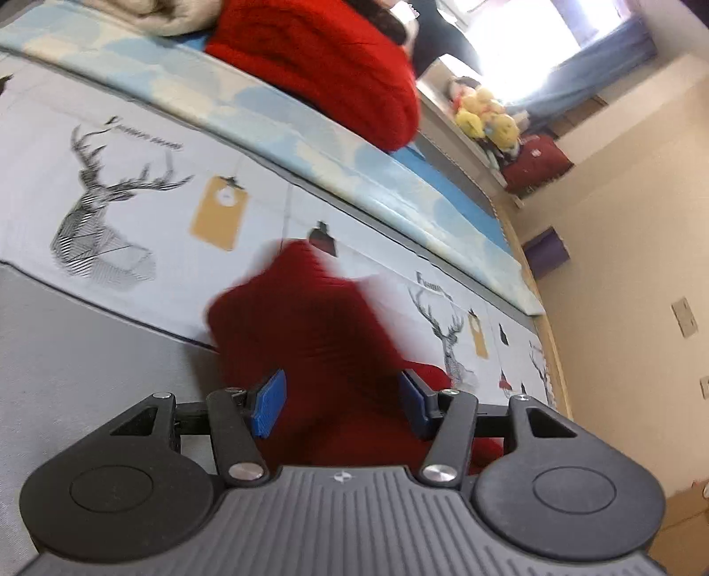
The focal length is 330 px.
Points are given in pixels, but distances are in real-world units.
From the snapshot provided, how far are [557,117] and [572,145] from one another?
397 mm

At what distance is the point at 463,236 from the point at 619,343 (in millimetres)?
906

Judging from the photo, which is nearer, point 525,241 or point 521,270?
point 521,270

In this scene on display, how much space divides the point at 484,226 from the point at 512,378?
66.0 cm

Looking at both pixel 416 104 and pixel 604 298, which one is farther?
pixel 604 298

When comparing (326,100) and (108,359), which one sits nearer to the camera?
(108,359)

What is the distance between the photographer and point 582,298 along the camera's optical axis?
4.192 feet

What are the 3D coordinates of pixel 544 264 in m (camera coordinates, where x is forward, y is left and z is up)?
(1.451, -1.012, 0.165)

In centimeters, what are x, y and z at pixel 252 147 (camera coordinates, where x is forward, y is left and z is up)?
(49.9, 15.4, 25.0)

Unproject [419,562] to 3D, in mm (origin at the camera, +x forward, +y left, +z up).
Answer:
(38, -12, -41)

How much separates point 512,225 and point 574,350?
0.745 metres

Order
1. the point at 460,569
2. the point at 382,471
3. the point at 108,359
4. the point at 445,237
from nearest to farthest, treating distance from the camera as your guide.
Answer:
the point at 460,569
the point at 382,471
the point at 108,359
the point at 445,237

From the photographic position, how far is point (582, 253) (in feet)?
4.381

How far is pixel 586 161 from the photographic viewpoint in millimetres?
1226

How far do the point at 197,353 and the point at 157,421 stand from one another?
0.250 metres

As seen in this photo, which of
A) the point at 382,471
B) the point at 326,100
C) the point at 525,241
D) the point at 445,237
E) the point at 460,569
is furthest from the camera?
the point at 525,241

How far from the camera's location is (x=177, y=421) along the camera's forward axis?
0.284ft

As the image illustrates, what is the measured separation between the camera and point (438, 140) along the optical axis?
4.206ft

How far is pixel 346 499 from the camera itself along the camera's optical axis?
0.054m

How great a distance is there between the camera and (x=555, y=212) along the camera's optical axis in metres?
1.468

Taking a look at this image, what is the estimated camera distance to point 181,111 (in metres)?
0.417

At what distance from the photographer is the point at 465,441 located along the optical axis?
0.072 metres

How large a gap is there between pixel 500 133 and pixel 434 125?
36.9cm
